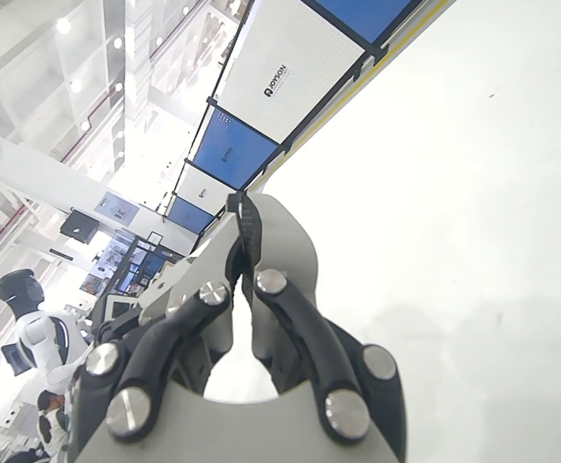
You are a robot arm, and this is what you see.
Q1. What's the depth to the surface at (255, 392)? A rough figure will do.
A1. Somewhere near 13 in.

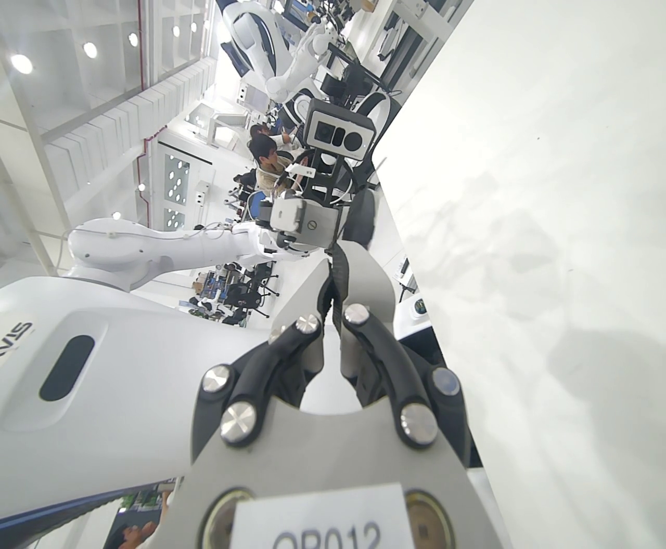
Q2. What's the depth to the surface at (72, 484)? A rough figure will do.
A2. Somewhere near 9 in.

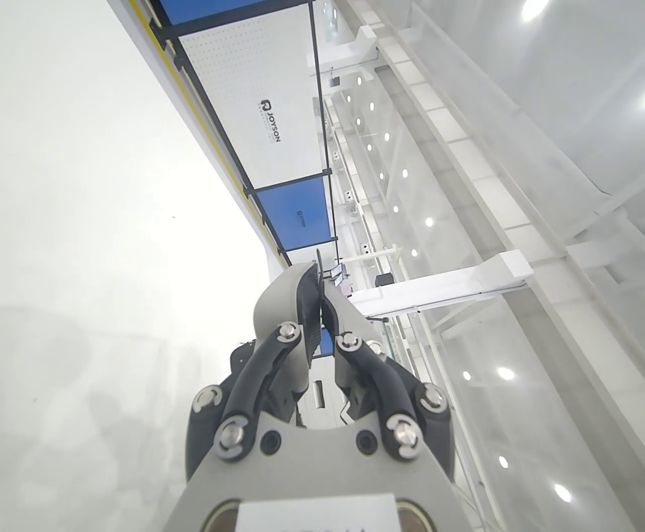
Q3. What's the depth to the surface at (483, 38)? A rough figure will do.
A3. Somewhere near 109 in.

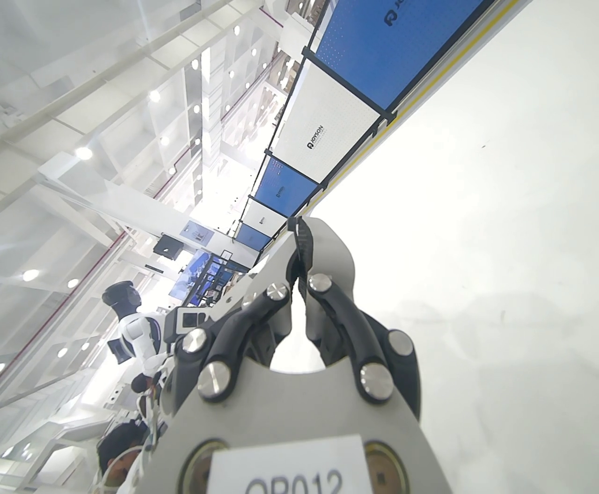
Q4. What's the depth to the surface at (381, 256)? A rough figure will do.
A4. Somewhere near 11 in.

